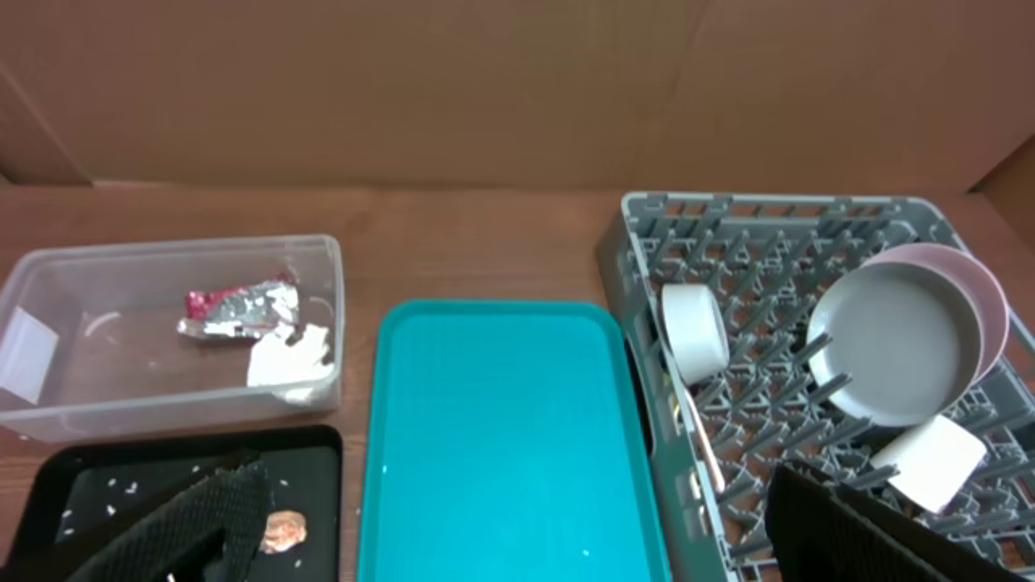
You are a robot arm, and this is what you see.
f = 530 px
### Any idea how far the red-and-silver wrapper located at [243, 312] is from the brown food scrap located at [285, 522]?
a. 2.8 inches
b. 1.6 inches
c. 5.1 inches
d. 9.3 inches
d. 9.3 inches

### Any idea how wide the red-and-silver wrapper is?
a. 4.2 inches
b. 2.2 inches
b. 2.2 inches

